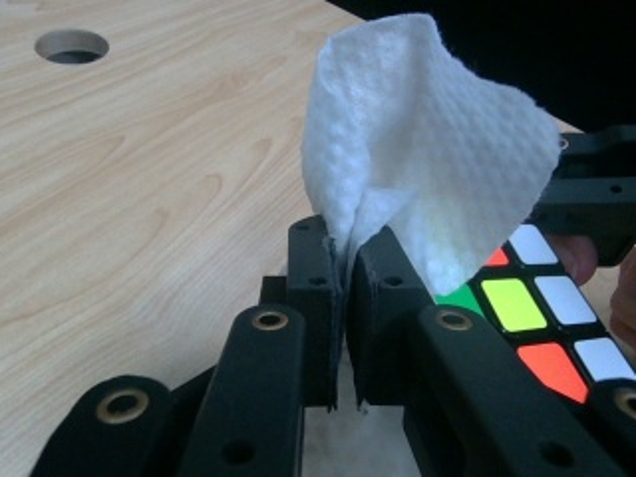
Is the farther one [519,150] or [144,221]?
[144,221]

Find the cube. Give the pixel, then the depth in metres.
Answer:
(537,307), 0.115 metres

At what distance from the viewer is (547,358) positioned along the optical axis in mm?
101

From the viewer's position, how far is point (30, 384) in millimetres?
164

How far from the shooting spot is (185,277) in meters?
0.209

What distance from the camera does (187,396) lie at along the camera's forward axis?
65mm

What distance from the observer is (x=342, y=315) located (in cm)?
9.2

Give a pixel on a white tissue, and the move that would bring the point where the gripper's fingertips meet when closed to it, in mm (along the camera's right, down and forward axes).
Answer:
[420, 161], offset (22, -27, -2)

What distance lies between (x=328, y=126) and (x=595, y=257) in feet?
0.402

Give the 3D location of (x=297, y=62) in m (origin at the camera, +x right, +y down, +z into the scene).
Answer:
(-0.018, -0.146, 0.356)

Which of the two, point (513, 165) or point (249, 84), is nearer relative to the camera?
point (513, 165)

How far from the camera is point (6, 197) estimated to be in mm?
214

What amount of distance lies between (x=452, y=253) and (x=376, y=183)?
26 mm

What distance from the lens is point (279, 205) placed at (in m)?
0.253

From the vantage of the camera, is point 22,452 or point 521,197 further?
point 22,452

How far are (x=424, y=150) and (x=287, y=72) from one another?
0.866ft

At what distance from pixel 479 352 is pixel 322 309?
2.8 cm

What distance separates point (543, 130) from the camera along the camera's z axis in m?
0.099

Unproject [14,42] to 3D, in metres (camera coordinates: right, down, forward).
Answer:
(-0.217, -0.141, 0.296)
